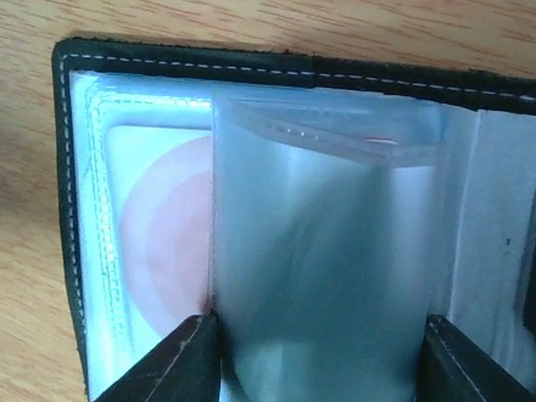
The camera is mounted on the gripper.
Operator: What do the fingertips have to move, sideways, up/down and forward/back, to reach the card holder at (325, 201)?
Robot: 0.1 inches to the right, 1.4 inches up, 0.3 inches back
